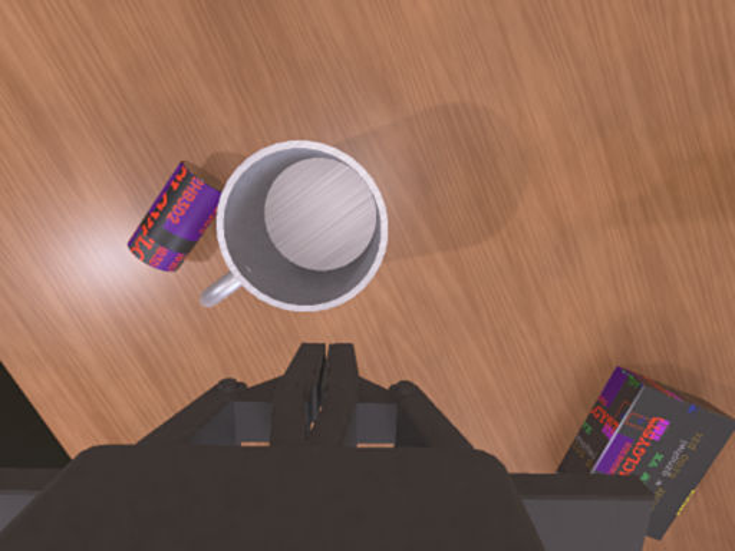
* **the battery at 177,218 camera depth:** 237 millimeters.
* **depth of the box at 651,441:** 275 millimeters.
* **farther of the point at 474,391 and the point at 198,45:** The point at 474,391.
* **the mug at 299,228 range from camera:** 267 millimeters.
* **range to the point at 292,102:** 254 millimeters.
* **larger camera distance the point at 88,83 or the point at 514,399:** The point at 514,399.
